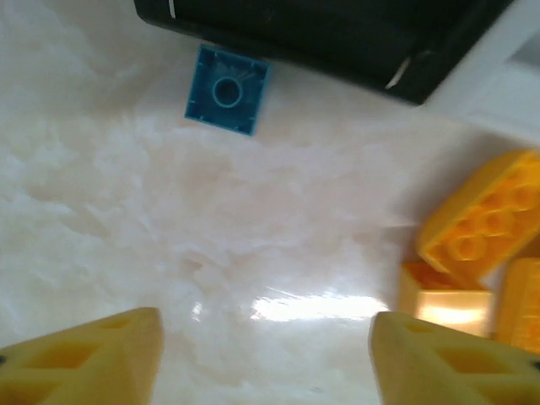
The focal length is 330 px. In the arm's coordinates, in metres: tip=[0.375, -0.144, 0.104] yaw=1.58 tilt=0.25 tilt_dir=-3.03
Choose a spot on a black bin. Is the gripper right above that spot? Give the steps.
Black bin: pixel (321, 34)
Where the gripper would land: (271, 233)
Offset right in the picture ≈ 0.018 m
Offset up in the picture ≈ 0.089 m
Picture right, in the arm's axes = (cos(yaw), sin(yaw)) = (cos(1.58), sin(1.58)) = (-0.009, 1.000)
Picture up, in the arm's axes = (-sin(yaw), cos(yaw)) = (-1.000, -0.009)
Move = offset right × picture right + offset up × picture up = 0.018 × (-0.009, 1.000) + 0.089 × (-1.000, -0.009) = (-0.089, 0.017) m
Target = tip + move = (0.375, -0.144) + (-0.089, 0.017) = (0.286, -0.127) m
Length of the move = √((-0.089)² + 0.017²) = 0.091 m
Lined up (within 0.02 m)? 0.091 ≥ 0.02, so no
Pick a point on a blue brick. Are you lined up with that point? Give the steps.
Blue brick: pixel (226, 90)
Where the gripper would land: (271, 233)
Offset right in the picture ≈ -0.020 m
Offset up in the picture ≈ 0.071 m
Picture right, in the arm's axes = (cos(yaw), sin(yaw)) = (cos(1.58), sin(1.58)) = (-0.009, 1.000)
Picture up, in the arm's axes = (-sin(yaw), cos(yaw)) = (-1.000, -0.009)
Move = offset right × picture right + offset up × picture up = -0.020 × (-0.009, 1.000) + 0.071 × (-1.000, -0.009) = (-0.071, -0.021) m
Target = tip + move = (0.375, -0.144) + (-0.071, -0.021) = (0.304, -0.165) m
Length of the move = √((-0.071)² + (-0.021)²) = 0.074 m
Lined up (within 0.02 m)? 0.074 ≥ 0.02, so no
